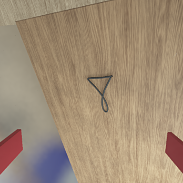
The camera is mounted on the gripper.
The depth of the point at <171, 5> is 7 in.
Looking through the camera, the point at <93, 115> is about 15 in away.
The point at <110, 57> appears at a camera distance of 11 in.
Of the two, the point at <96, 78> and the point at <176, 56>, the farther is the point at <96, 78>.
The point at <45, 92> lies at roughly 17 in from the camera.
